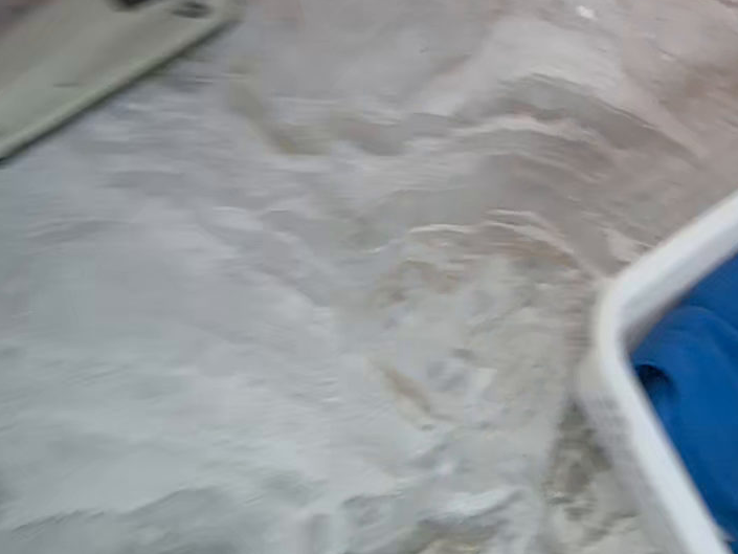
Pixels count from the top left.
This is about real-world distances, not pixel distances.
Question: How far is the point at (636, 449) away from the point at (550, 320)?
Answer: 13.3 cm

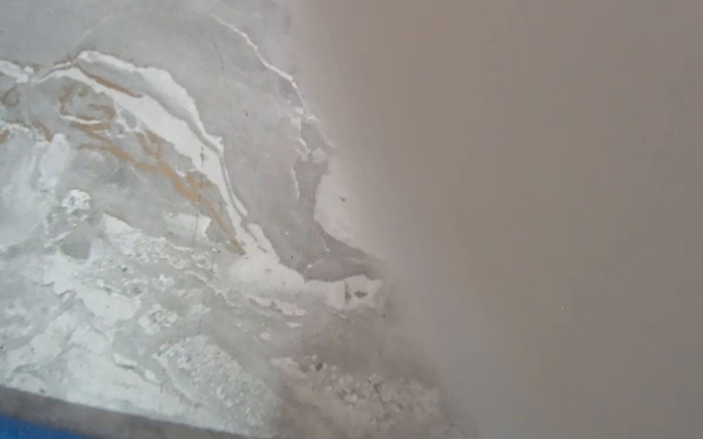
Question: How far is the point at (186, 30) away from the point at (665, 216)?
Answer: 15.0 cm

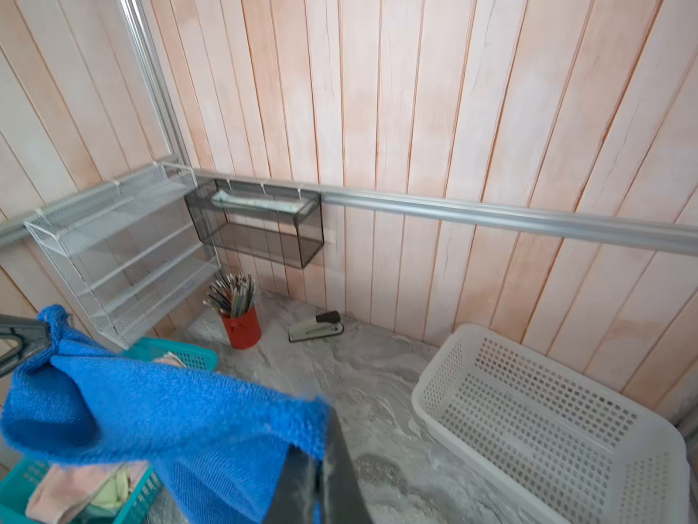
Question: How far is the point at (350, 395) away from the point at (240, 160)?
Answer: 61.7 cm

